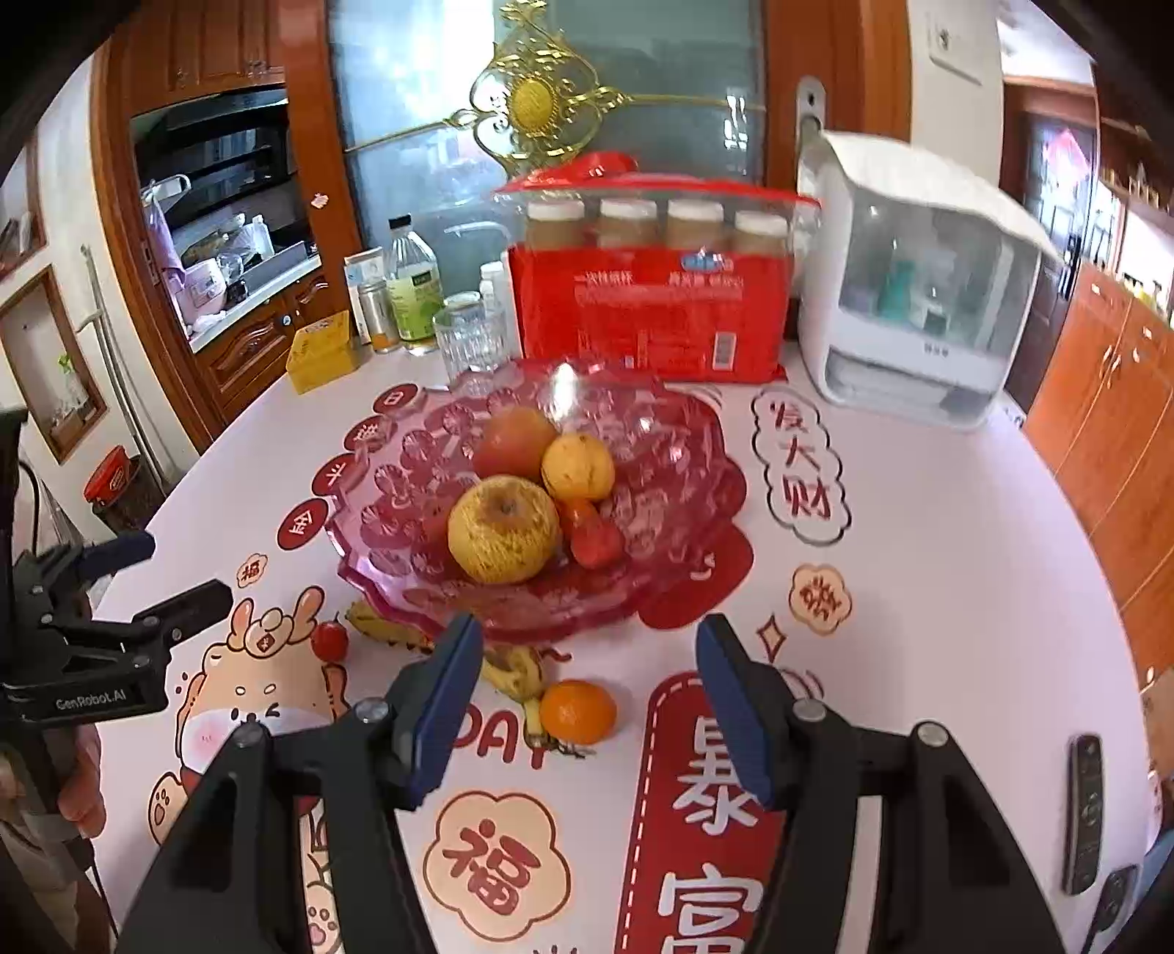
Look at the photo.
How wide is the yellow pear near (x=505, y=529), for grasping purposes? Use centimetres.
Around 7.1 centimetres, I'd say.
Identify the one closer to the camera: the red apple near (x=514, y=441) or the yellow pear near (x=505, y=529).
Going with the yellow pear.
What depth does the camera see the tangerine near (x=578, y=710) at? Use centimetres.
20.9 centimetres from the camera.
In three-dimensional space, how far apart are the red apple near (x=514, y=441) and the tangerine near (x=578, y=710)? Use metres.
About 0.194 metres.
